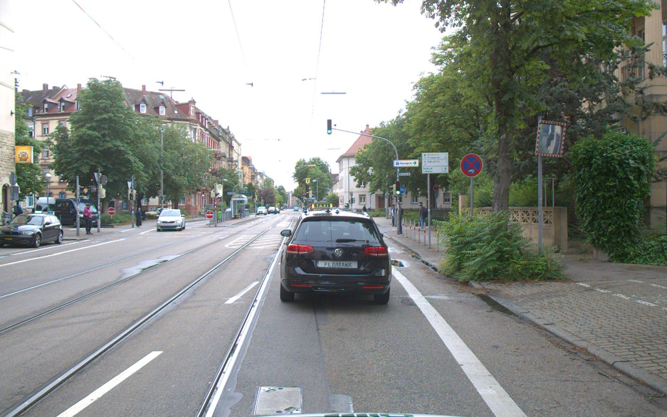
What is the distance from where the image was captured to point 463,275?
12.7m

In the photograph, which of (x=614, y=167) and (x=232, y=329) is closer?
(x=232, y=329)

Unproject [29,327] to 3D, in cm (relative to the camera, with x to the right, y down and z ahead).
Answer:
(-404, 152, 733)

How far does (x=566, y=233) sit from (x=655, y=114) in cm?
564

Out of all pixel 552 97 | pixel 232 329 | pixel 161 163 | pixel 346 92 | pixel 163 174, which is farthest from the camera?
pixel 163 174

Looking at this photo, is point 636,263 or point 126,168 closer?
point 636,263

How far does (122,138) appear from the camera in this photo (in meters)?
53.2

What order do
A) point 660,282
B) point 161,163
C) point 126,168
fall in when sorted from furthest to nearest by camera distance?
point 161,163, point 126,168, point 660,282

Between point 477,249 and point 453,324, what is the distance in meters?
4.71

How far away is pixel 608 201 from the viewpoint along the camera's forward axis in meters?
14.3

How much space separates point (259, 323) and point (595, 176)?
10413 mm

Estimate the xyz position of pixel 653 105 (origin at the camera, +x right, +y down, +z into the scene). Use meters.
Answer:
(10.20, -3.08, 18.21)

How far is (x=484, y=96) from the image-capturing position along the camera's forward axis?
41.6ft

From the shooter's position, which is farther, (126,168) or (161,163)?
(161,163)

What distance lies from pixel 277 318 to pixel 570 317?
14.1 feet

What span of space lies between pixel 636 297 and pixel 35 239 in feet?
79.1

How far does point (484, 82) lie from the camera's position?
12.8 meters

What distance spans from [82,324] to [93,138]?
47.7m

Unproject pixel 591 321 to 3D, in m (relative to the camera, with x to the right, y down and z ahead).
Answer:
(3.52, 1.55, 7.83)

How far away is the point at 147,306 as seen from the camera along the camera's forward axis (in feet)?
28.9

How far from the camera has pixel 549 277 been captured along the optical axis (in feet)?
38.1

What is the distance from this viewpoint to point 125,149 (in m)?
52.2

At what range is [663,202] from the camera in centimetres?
1946
